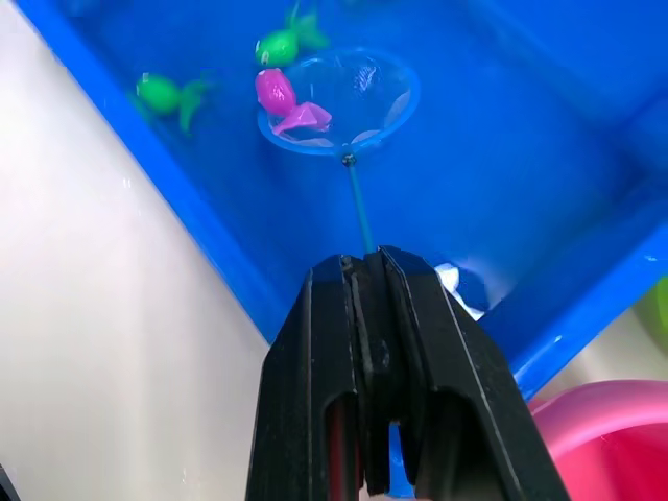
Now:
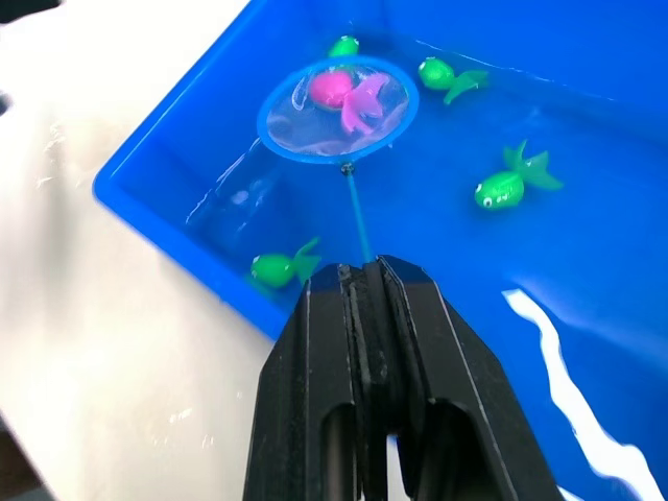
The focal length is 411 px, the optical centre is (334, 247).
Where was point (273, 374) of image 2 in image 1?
on the gripper
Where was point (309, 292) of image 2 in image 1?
on the gripper
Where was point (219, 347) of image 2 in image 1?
[53, 159]
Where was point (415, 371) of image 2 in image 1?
on the gripper
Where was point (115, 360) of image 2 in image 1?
out of view
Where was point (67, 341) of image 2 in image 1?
out of view
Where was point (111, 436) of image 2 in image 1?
out of view
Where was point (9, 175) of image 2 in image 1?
out of view
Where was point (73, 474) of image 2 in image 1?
out of view
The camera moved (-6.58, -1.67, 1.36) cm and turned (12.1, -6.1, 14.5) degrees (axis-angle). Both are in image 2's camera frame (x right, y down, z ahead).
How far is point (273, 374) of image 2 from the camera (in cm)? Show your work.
In image 1: it moves with the camera, so can't triangulate
Depth ≈ 6.2 cm
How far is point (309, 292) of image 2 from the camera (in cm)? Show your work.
In image 1: it moves with the camera, so can't triangulate
Depth ≈ 7.3 cm
